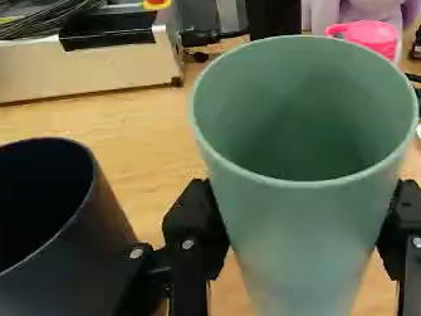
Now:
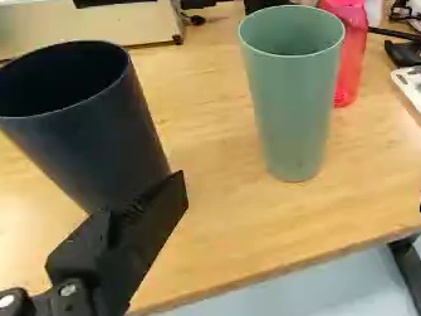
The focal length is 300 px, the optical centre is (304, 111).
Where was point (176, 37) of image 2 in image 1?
[175, 79]
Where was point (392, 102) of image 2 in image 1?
[419, 162]
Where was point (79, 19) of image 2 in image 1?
[68, 62]
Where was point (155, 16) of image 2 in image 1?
[152, 59]
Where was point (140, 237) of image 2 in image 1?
moved
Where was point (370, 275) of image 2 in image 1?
out of view
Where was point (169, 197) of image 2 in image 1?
moved
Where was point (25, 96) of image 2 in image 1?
out of view
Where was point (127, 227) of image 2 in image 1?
moved
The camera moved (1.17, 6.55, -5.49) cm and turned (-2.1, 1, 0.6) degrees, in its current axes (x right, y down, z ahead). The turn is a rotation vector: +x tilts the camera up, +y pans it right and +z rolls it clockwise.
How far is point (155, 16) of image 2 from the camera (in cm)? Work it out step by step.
Same point in image 1: (152, 59)
Lens distortion: small
With the camera's turn undone = (152, 59) rotated by (2.1, -1, -0.6) degrees = (144, 49)
Shift in y = 49 − 16 = 33 px
Pixels from centre = 49 − 111 = -62 px
Depth = (focal length × move down − pixels from centre × move ahead) ÷ shift = (300 × 6.55 − (-62) × (-5.49)) ÷ 33 = (1965 − 340.38) ÷ 33 = 1624.62 ÷ 33 = 49.2 cm
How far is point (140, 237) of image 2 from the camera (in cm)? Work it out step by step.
Same point in image 1: it moved, so can't triangulate
Estimated depth ≈ 13.2 cm
